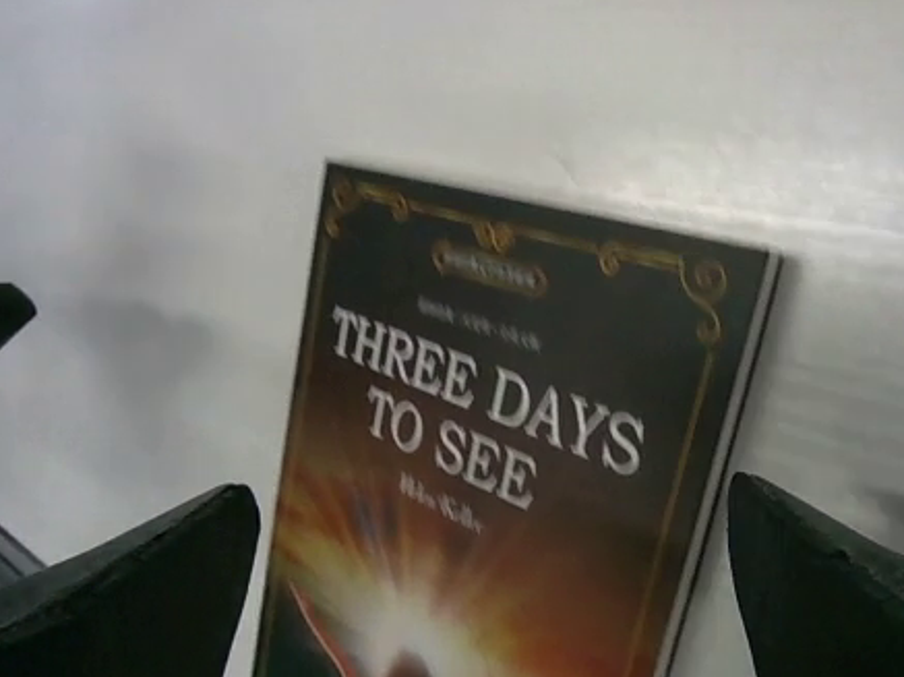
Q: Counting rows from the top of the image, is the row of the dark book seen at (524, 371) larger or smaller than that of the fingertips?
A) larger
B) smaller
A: B
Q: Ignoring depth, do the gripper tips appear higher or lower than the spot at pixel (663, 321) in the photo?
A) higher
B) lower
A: B
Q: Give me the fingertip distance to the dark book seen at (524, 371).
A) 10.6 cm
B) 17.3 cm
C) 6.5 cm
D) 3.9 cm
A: C
